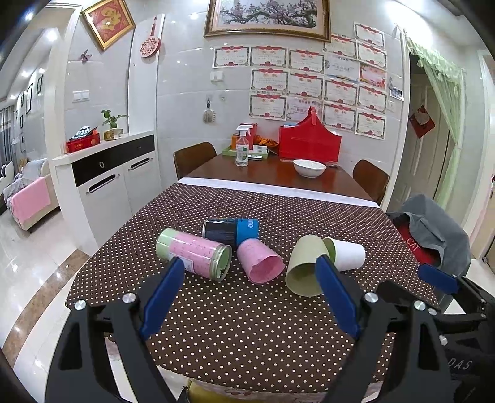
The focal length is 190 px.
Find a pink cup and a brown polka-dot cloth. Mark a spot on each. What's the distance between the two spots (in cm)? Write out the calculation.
Pink cup: pixel (253, 254), depth ≈ 32.4 cm
Brown polka-dot cloth: pixel (234, 332), depth ≈ 23.8 cm
Gap across the image ≈ 10.8 cm
Depth gap = 32.4 - 23.8 = 8.6 cm
Straight-line distance = sqrt(gap across the image^2 + depth gap^2) = sqrt(10.8^2 + 8.6^2) = 13.8 cm
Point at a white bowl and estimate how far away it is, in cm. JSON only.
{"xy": [308, 168], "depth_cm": 84.7}
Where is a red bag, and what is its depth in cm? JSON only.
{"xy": [308, 140], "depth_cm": 114.2}
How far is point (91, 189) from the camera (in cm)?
88.5
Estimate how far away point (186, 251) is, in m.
0.31
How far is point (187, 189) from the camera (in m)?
0.68
